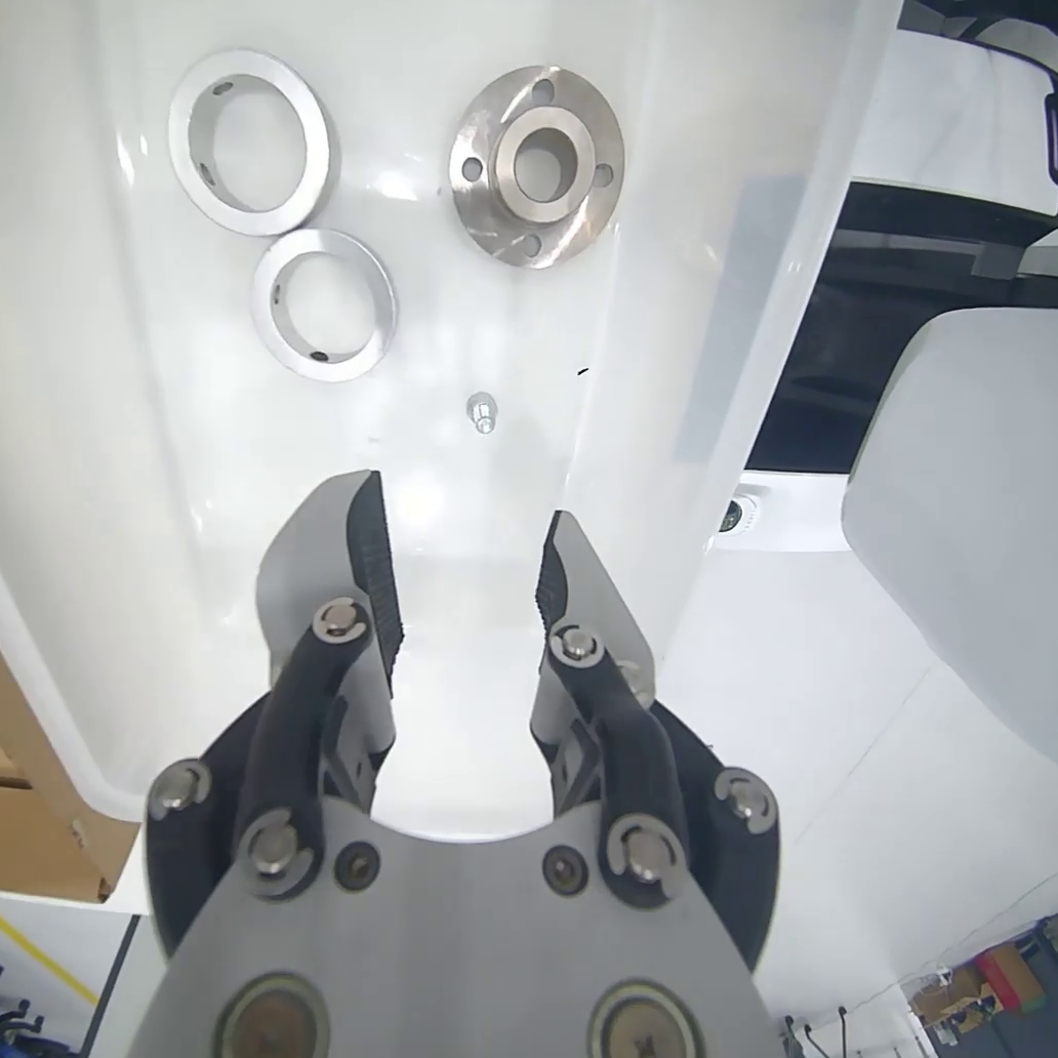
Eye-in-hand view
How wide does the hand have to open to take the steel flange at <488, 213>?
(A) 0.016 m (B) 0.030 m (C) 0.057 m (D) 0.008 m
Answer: (C)
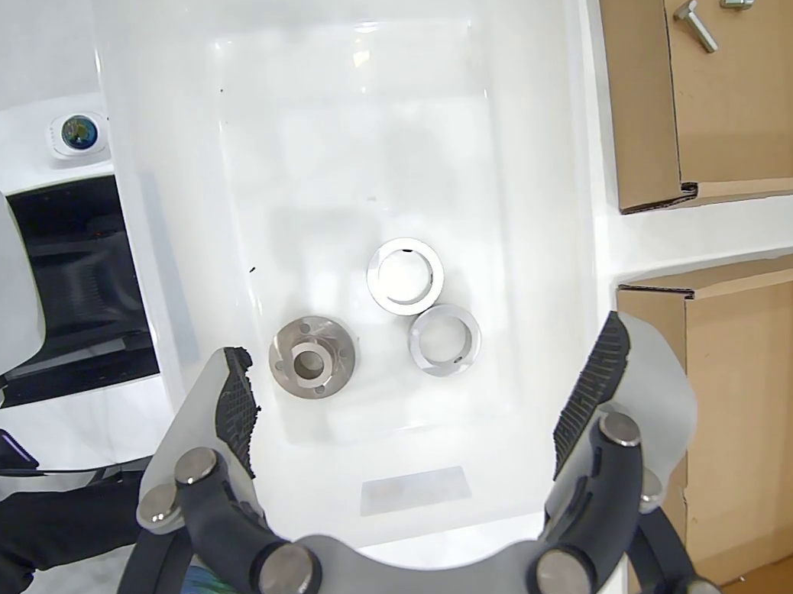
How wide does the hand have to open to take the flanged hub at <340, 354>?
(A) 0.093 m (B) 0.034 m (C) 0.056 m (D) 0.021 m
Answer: (C)
